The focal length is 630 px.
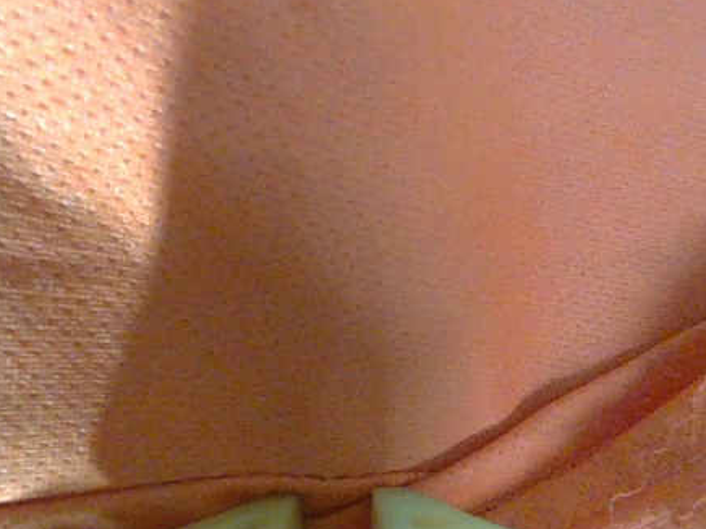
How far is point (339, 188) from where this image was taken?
76 mm

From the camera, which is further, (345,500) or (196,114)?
(345,500)

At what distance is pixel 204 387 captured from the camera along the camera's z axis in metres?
0.075

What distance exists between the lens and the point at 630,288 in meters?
0.094

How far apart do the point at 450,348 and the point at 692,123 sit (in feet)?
0.170

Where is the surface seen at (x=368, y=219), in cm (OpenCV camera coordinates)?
(0.2, -0.6, 7.9)

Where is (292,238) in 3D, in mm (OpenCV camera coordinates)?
(-7, -3, 75)

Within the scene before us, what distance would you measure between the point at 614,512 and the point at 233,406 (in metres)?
0.060

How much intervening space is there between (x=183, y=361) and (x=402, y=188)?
0.112 feet

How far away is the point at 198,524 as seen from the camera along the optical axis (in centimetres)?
7.7

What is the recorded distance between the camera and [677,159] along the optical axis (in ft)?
0.321

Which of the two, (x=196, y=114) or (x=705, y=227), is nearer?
(x=196, y=114)

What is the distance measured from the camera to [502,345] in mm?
90

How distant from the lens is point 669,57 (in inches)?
3.86

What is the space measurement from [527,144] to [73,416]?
67 mm

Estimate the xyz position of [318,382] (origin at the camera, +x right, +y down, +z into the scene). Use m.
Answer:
(-0.005, 0.015, 0.081)

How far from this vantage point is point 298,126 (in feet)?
0.237

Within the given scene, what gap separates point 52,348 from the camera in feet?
0.216

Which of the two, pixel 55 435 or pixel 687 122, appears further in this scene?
pixel 687 122

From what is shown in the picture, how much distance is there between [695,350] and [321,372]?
2.32 inches
